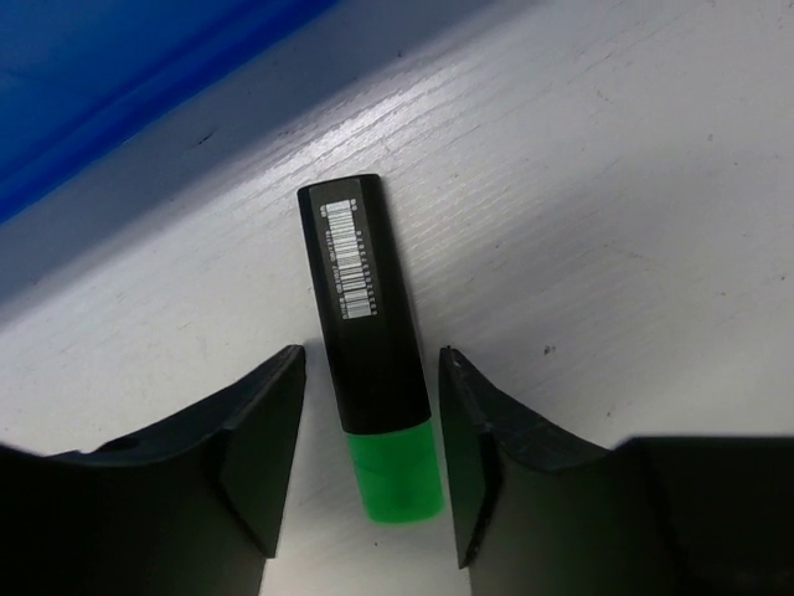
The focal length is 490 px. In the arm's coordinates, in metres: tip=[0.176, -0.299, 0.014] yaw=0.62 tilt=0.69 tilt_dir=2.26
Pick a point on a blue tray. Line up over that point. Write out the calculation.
Blue tray: at (92, 68)
Spot straight below the gripper: (370, 357)
Error right in the image ≈ -0.055 m
Error up in the image ≈ 0.075 m
Image right, in the arm's axes = (cos(yaw), sin(yaw)) = (cos(0.62), sin(0.62)) = (0.814, 0.581)
Image up, in the arm's axes = (-sin(yaw), cos(yaw)) = (-0.581, 0.814)
Move = error right * image right + error up * image up = -0.055 * (0.814, 0.581) + 0.075 * (-0.581, 0.814) = (-0.088, 0.029) m
Goal = tip + move = (0.176, -0.299) + (-0.088, 0.029) = (0.088, -0.270) m
Length of the move = sqrt((-0.088)^2 + 0.029^2) = 0.093 m
Lined up already (within 0.02 m)? 0.093 >= 0.02, so no
